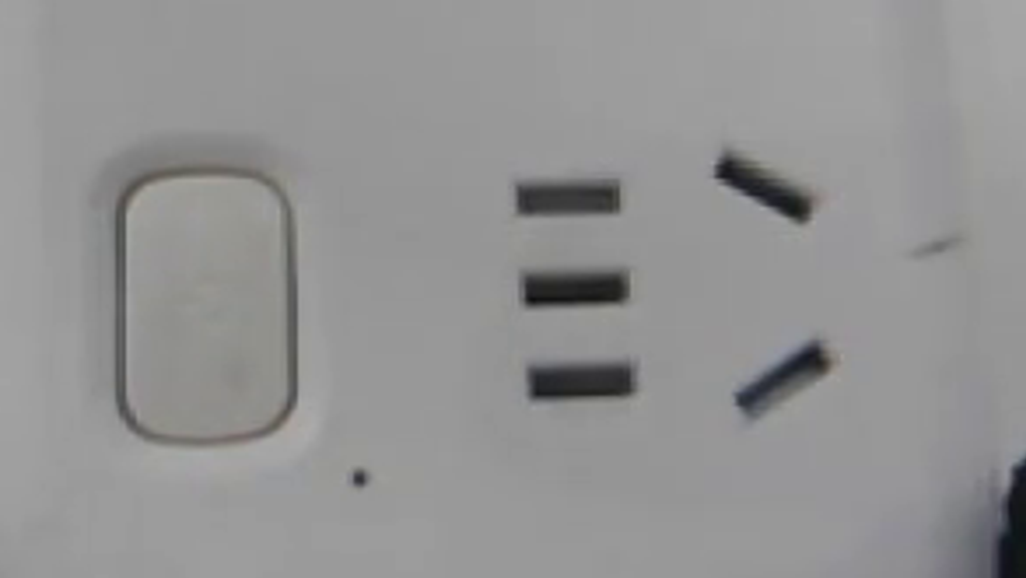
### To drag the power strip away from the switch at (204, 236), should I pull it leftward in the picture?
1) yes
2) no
2) no

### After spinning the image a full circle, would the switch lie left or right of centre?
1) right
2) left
2) left

